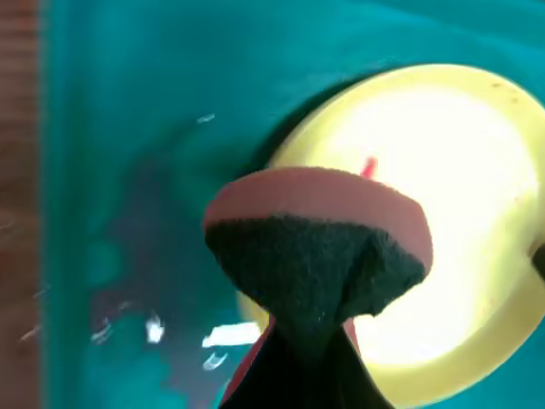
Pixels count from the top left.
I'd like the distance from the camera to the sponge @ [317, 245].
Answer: 7.0 cm.
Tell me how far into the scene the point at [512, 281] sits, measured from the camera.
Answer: 22.0 cm.
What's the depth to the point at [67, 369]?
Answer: 21.0 cm.
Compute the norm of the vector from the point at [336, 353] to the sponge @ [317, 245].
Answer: 2.2 cm.
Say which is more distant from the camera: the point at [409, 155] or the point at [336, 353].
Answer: The point at [409, 155].
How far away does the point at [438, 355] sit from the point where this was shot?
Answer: 23.1 cm.
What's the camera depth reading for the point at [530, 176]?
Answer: 20.2 cm.
